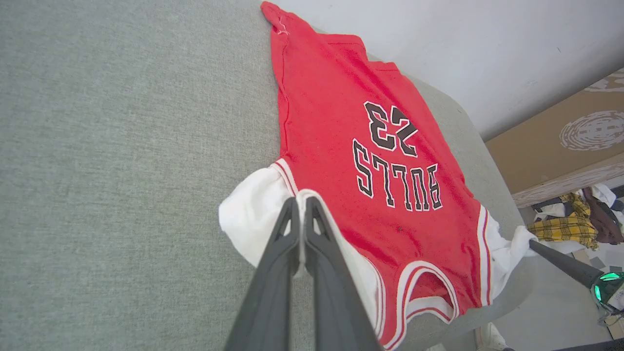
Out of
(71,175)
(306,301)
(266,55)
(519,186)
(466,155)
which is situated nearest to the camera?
(71,175)

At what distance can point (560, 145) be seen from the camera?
742 mm

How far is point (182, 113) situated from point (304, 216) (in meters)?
0.162

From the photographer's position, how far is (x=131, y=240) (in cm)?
15.3

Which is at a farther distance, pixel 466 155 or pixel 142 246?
pixel 466 155

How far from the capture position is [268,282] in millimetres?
64

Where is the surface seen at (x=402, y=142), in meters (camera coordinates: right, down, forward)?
(0.130, -0.038, 0.339)

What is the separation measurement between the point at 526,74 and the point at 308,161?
93.5cm

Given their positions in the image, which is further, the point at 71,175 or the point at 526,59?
the point at 526,59

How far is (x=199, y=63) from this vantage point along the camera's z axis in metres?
0.229

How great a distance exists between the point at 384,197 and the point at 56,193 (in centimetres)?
27.5

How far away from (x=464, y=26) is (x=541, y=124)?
49.0cm

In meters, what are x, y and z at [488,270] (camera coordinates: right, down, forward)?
(0.235, 0.134, 0.311)

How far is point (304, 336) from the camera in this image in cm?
18.4

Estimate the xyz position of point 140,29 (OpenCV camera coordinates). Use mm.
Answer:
(-157, -129, 217)

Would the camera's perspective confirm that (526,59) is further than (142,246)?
Yes

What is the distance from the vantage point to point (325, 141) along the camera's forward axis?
260 millimetres

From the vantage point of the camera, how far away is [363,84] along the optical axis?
1.160 ft

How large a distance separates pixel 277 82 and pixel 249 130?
7.9cm

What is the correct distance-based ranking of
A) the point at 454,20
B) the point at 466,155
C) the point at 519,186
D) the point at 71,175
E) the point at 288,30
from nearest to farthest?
the point at 71,175, the point at 288,30, the point at 466,155, the point at 454,20, the point at 519,186

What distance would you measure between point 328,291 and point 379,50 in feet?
2.325

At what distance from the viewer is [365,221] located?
0.804ft

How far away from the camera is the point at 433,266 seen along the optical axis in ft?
0.888
